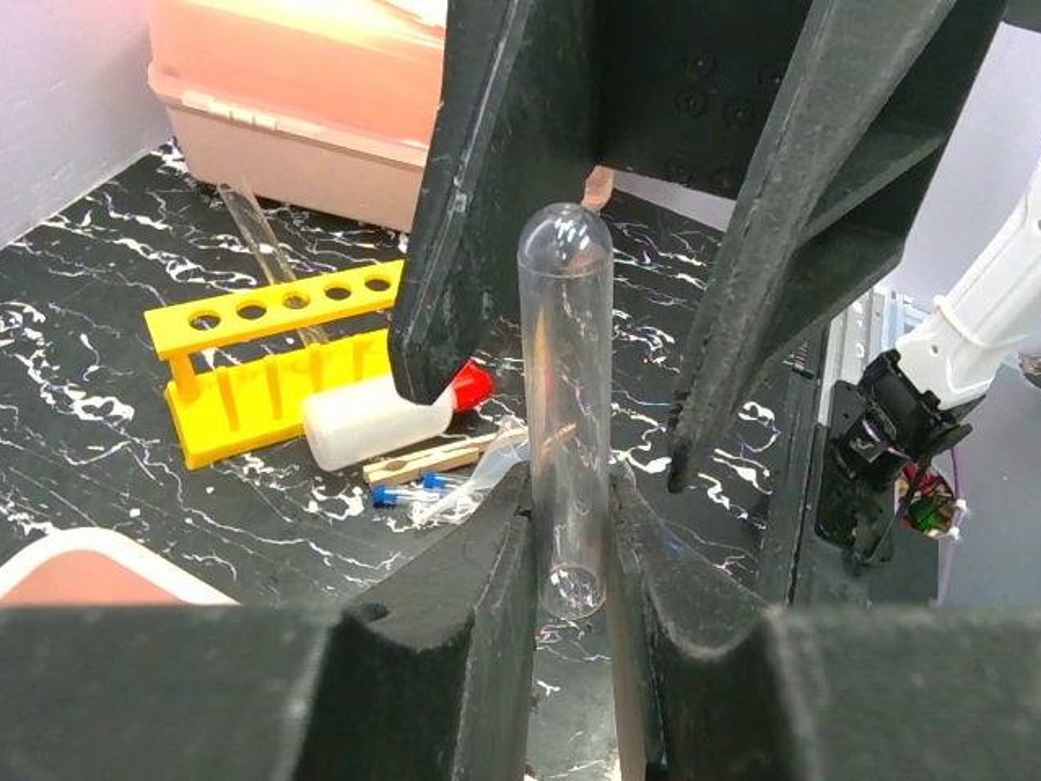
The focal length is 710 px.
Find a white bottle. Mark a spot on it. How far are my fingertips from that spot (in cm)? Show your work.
Where the fingertips would meet: pixel (569, 481), depth ≈ 14.9 cm
White bottle: pixel (361, 422), depth ≈ 51.8 cm
Forward = object depth − fingertip depth = 51.8 − 14.9 = 36.9 cm
Right of the fingertips ≈ -15.9 cm
Down from the fingertips ≈ 0.1 cm
Distance = √(forward² + right² + down²) = √(36.9² + (-15.9)² + 0.1²) = 40.2 cm
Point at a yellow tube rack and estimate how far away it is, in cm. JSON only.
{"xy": [236, 402], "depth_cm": 54.0}
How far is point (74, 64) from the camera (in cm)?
60.4
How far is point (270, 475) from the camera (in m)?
0.529
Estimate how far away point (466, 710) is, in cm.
5.2
